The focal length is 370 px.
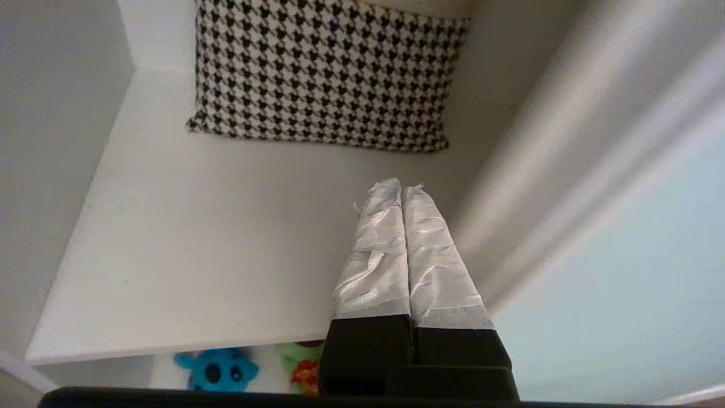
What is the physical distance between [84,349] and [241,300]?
0.498 ft

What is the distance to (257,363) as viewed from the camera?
0.79 metres

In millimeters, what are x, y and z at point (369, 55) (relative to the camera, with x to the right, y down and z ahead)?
(10, -276, 660)

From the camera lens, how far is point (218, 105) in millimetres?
647

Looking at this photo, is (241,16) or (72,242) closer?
(72,242)

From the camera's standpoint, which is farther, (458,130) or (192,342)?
(458,130)

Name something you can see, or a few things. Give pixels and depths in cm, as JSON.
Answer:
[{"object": "frog", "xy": [300, 368], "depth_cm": 77.8}, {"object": "houndstooth cushion", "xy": [329, 74], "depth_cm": 66.4}]

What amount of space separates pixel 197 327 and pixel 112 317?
87 millimetres

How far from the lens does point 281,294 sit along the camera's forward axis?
0.44m

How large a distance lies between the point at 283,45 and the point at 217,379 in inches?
26.23

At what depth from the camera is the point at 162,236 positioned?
0.46 metres

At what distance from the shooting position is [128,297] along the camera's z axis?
15.80 inches

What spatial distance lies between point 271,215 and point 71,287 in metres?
0.24

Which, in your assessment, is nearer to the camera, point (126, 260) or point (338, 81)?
point (126, 260)

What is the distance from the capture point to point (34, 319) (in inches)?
13.83

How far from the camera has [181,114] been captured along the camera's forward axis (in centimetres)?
64.4

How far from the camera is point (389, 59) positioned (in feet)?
2.19

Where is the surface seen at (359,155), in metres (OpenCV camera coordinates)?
(-0.008, -0.100, 0.683)
